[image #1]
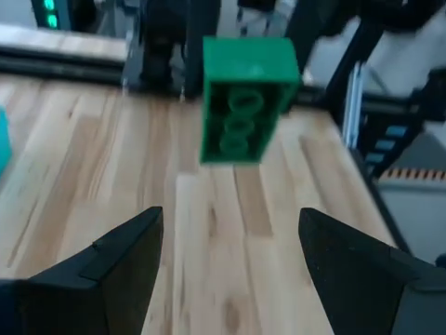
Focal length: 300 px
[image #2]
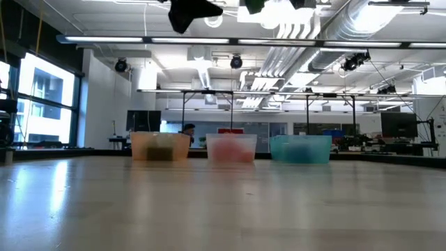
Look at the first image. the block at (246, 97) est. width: 3.3 cm
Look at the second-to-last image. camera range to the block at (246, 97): 11.9 cm
